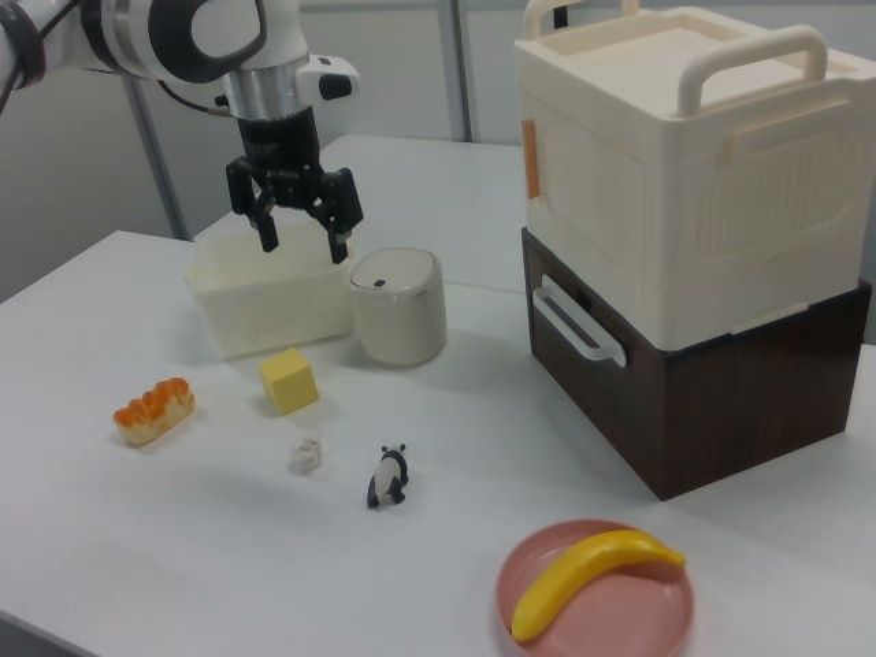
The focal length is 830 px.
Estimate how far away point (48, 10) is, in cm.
69.6
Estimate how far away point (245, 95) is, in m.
0.774
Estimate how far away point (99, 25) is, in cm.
69.3
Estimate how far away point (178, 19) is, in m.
0.660
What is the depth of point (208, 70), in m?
0.697
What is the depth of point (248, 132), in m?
0.807
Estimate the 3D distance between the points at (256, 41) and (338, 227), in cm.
21.0
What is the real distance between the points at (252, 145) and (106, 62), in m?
0.150
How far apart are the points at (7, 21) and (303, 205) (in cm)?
30.5
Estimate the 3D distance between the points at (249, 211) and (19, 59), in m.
0.282
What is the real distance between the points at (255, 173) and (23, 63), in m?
0.244
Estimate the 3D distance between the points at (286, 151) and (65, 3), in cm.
22.5
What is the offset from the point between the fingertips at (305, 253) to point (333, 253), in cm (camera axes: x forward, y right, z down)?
-3.4, 3.4, 0.3
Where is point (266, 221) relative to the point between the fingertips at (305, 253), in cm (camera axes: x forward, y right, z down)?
-0.2, -4.3, -3.6
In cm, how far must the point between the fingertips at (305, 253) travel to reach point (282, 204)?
6.6
